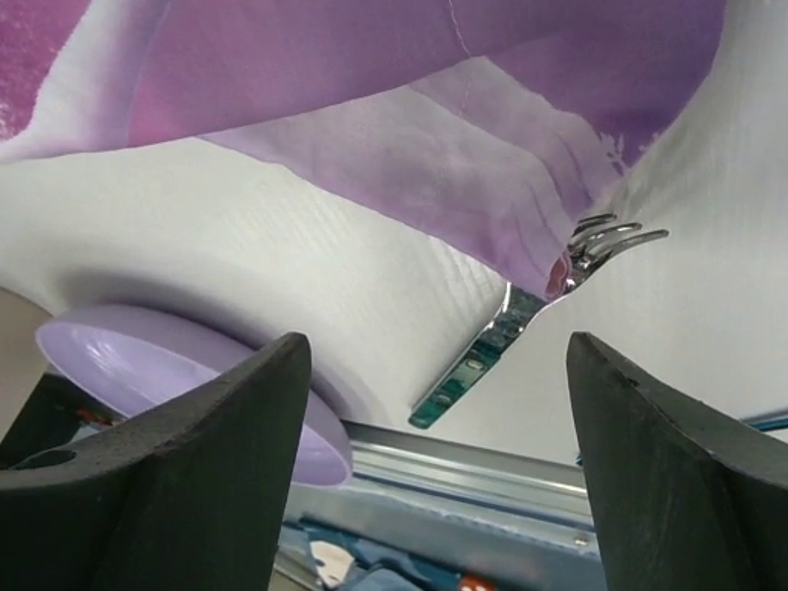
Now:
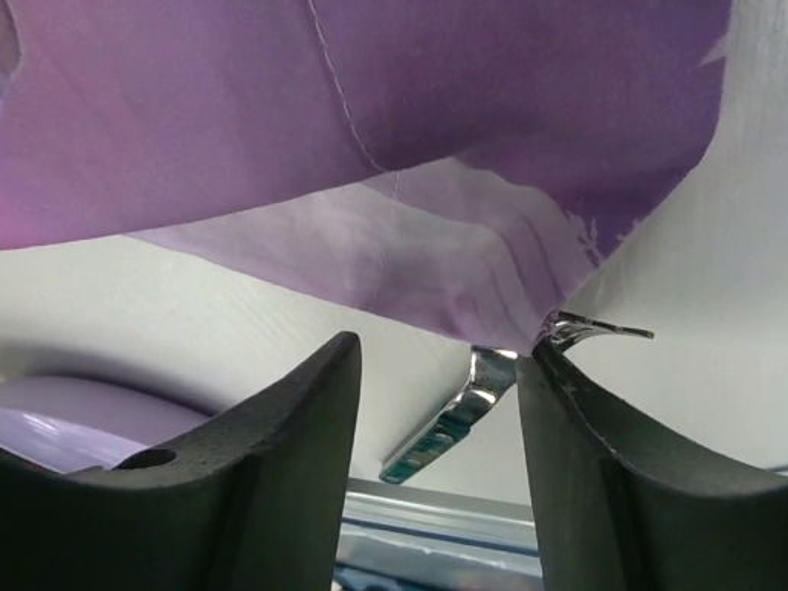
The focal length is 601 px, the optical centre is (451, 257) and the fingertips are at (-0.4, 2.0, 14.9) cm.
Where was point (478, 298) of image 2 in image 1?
[519, 216]
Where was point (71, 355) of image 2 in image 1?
[137, 282]
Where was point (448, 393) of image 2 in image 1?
[481, 323]
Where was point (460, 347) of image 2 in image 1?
[498, 271]
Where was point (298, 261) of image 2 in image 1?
[369, 177]
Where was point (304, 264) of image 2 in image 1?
[374, 180]
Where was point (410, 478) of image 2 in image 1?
[438, 420]
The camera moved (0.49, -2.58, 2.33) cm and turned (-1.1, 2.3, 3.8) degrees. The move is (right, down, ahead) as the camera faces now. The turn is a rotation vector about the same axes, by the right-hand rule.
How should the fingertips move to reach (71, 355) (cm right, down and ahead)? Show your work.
In image 1: (137, 282)
Lens distortion: small
With the camera's turn undone = (137, 282) rotated by (1.1, -2.3, -3.8) degrees = (108, 293)
Parallax in y = 293 − 355 = -62 px
Pixels from centre = 293 − 257 = 36 px
Depth = (focal length × move down − pixels from centre × move ahead) / parallax = (601 × (-2.58) − 36 × 2.33) / (-62) = (-1550.58 − 83.88) / (-62) = -1634.46 / (-62) = 26.4 cm
Right of the camera ≈ -17.0 cm
Down from the camera ≈ 4.3 cm
Offset = (right, down, depth) − fingertips = (-17.0, 4.3, 26.4) − (-0.4, 2.0, 14.9) = (-16.6, 2.3, 11.5) cm
Is that point where the fingertips would close? no
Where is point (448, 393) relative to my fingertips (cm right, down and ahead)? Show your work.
In image 1: (481, 323)
Lens distortion: small
With the camera's turn undone = (481, 323) rotated by (1.1, -2.3, -3.8) degrees = (461, 310)
Parallax in y = 310 − 393 = -83 px
Pixels from centre = 310 − 257 = 53 px
Depth = (focal length × move down − pixels from centre × move ahead) / parallax = (601 × (-2.58) − 53 × 2.33) / (-83) = (-1550.58 − 123.49) / (-83) = -1674.07 / (-83) = 20.2 cm
Right of the camera = (x − centre x) × depth / focal length = (448 − 451) × 20.2 / 601 = -0.1 cm
Down from the camera = (y − centre y) × depth / focal length = (393 − 257) × 20.2 / 601 = 4.6 cm
Offset = (right, down, depth) − fingertips = (-0.1, 4.6, 20.2) − (-0.4, 2.0, 14.9) = (0.3, 2.6, 5.3) cm
Is that point where the fingertips would close? no
